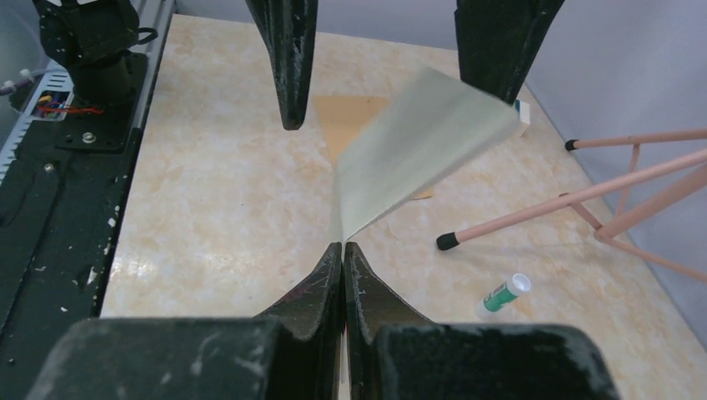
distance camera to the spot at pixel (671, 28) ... 53.9 cm
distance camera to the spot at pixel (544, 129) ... 68.9 cm
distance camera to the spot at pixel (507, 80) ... 12.1 cm
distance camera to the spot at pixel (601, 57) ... 64.0 cm
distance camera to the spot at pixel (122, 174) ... 41.9 cm
